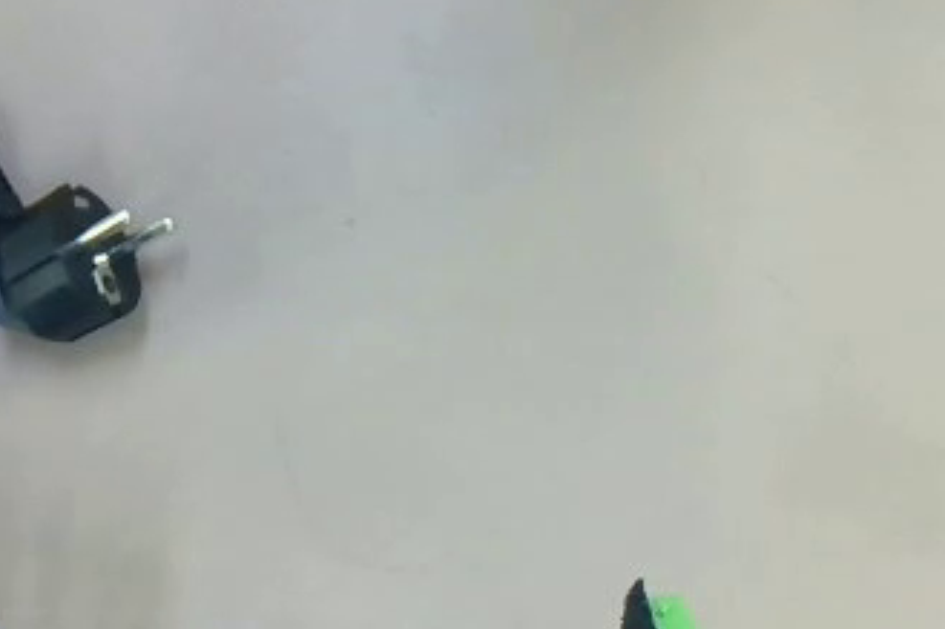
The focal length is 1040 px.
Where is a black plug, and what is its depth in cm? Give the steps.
Location: (53, 265)
Edge pixels: (44, 338), (86, 191)
Span in the image = √((86 - 44)² + (338 - 191)²) = 153 px
Actual span ≈ 4.0 cm
Distance from the camera = focal length · actual span / span in the image = 1040 · 4.0 / 153 = 27.2 cm
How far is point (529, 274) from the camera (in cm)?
27.7
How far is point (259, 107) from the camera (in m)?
0.279
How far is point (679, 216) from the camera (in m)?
0.275
